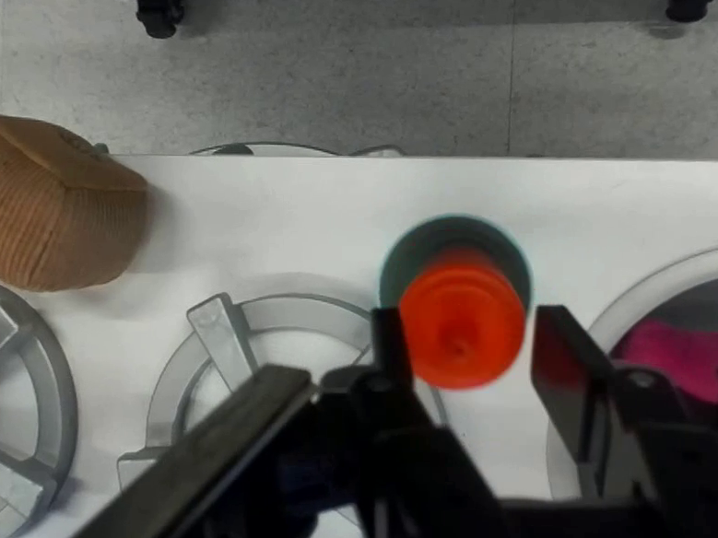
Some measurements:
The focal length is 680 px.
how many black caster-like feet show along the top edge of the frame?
two
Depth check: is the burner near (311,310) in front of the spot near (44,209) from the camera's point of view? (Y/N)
N.
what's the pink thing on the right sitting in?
The pink thing is inside a round grey container.
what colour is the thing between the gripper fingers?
orange-red
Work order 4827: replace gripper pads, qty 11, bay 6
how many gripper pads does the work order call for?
The work order calls for 11 gripper pads.
